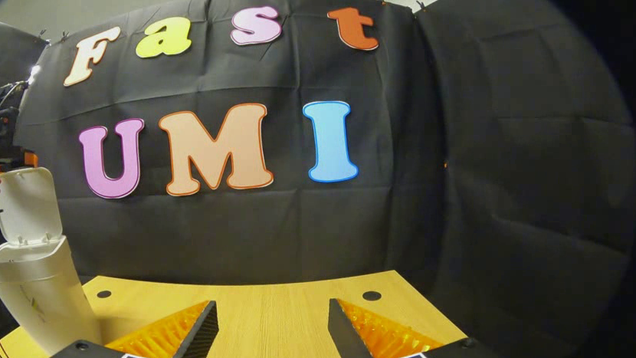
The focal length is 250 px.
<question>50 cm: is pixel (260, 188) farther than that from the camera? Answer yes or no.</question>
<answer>yes</answer>
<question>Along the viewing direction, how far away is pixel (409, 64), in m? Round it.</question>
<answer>0.93</answer>
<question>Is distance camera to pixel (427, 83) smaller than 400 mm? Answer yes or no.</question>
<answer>no</answer>
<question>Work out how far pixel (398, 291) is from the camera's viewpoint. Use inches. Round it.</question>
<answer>27</answer>
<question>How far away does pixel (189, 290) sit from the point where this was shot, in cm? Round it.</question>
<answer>66</answer>
